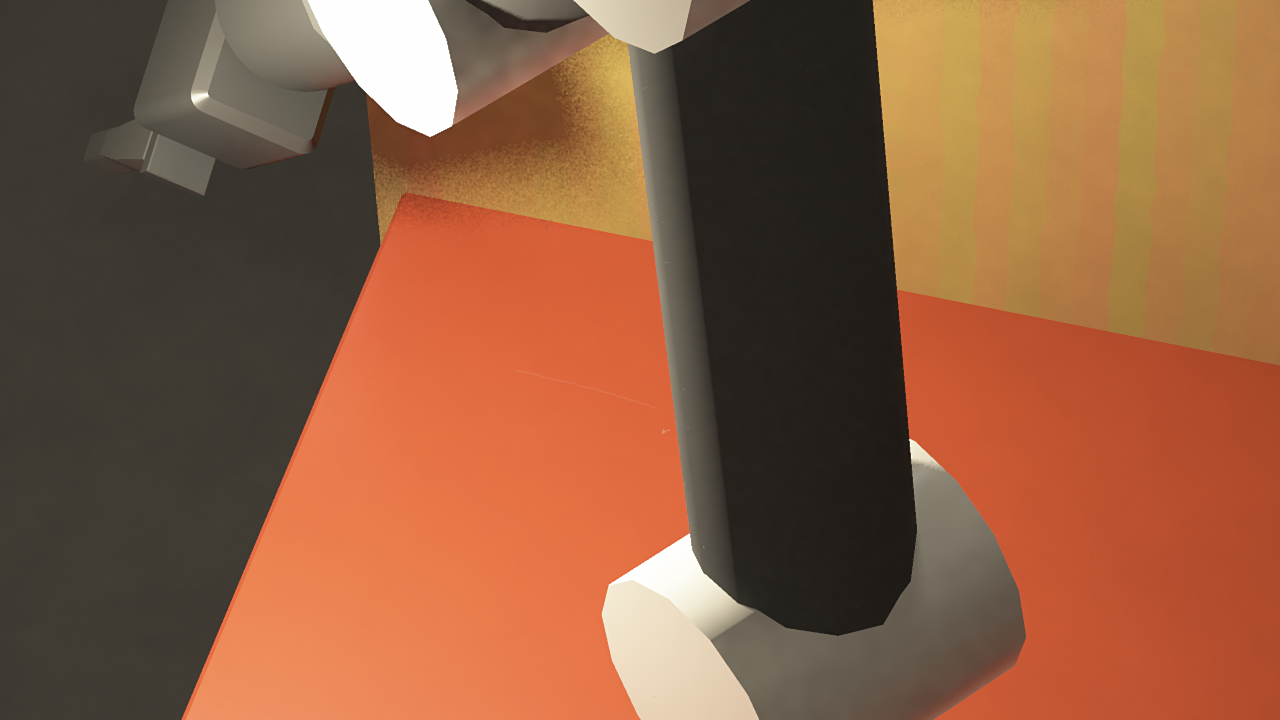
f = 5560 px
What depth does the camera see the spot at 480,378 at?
The depth is 1.95 meters.

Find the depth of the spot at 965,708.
Looks like 1.86 meters.

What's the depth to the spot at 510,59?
About 1.62 meters from the camera.

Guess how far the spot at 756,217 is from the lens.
Around 1.49 meters.

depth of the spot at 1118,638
About 1.87 meters from the camera.

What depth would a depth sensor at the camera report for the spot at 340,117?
Around 2.96 meters.

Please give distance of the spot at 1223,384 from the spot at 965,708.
Around 0.17 meters.

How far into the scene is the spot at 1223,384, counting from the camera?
1.94 meters, roughly.

